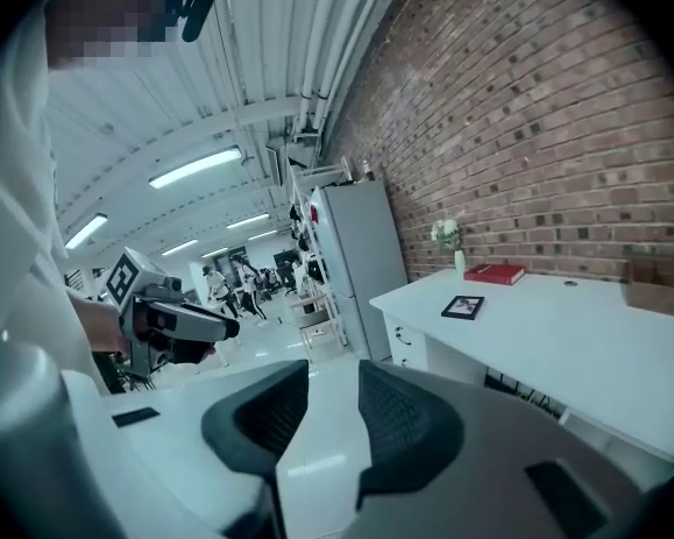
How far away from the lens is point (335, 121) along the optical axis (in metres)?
1.782

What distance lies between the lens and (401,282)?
4.615ft

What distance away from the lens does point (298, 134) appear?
1869mm

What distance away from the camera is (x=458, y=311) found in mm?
518

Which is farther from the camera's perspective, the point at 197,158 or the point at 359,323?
the point at 197,158

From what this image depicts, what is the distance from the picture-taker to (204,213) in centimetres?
332.8

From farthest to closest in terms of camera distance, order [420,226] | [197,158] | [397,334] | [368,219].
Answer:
[197,158]
[368,219]
[420,226]
[397,334]

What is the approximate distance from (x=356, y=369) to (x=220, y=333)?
152.3 centimetres

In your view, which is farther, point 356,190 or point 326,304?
point 326,304

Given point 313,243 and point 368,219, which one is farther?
point 313,243

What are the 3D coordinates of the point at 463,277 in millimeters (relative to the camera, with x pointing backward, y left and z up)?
(-775, -635, -36)

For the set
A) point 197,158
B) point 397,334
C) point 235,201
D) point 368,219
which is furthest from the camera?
point 235,201

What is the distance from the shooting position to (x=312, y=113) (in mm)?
1608

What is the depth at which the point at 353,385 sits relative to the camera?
4.054 feet

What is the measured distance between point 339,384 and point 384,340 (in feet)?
1.742

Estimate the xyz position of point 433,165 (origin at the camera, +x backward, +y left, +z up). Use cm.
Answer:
(-90.5, -58.0, 62.6)

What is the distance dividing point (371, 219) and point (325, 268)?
27.40 inches

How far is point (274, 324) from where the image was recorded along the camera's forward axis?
10.221 ft

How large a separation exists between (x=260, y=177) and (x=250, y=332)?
9.954 feet

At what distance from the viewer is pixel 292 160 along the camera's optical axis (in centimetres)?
214.2

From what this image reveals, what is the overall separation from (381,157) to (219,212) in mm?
3715

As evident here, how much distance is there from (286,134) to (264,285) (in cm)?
285.5

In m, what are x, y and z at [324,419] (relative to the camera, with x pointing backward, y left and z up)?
(-0.978, 0.083, -1.030)
